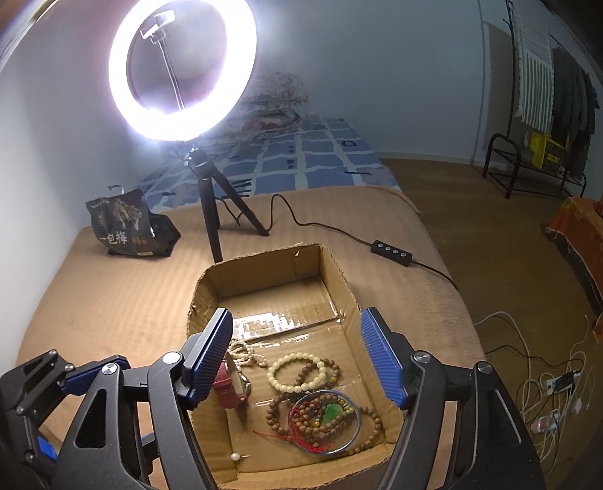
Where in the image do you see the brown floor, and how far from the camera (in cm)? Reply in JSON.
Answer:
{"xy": [471, 210], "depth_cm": 97.1}

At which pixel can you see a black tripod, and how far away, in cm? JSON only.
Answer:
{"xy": [215, 210], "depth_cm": 35.3}

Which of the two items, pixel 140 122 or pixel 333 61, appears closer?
pixel 140 122

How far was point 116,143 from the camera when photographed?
26.10 inches

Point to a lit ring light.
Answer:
(183, 71)

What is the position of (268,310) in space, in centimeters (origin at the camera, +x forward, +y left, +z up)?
(29.5, 3.7, -7.9)

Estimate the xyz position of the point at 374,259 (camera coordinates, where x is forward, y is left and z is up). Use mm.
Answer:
(352, -122, -15)

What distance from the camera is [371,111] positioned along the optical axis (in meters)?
1.279

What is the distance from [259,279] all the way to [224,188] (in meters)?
0.160

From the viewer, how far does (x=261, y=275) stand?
311 millimetres

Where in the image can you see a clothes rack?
(515, 168)

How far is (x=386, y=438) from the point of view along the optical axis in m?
0.156

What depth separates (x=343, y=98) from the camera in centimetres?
123.2

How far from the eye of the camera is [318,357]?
23.9 centimetres

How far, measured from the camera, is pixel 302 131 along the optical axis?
1.037 metres

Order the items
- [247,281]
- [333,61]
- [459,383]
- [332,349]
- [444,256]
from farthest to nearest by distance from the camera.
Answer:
[333,61] → [444,256] → [247,281] → [332,349] → [459,383]

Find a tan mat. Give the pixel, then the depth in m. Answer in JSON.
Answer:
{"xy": [112, 301], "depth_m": 0.332}

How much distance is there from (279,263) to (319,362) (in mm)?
138

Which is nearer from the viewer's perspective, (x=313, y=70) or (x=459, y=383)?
(x=459, y=383)

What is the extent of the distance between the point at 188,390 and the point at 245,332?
21.7cm

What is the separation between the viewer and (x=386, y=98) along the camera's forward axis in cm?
120.8

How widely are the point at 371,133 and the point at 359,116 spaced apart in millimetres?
152
